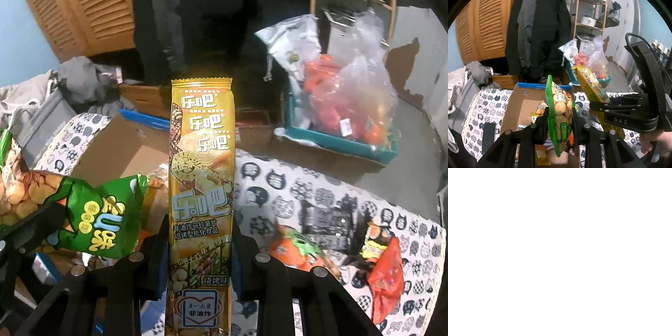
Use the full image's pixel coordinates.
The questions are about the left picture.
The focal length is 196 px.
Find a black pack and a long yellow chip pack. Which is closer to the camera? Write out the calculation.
Black pack: pixel (327, 221), depth ≈ 25.3 cm
Long yellow chip pack: pixel (201, 189), depth ≈ 10.0 cm
Depths: 10.0 < 25.3
Closer: long yellow chip pack
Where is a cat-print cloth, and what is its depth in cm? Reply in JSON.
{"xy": [302, 189], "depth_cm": 30.6}
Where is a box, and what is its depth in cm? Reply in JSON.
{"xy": [113, 154], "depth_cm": 35.6}
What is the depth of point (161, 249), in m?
0.084
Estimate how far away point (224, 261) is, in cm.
9.0
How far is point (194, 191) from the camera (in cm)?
10.0
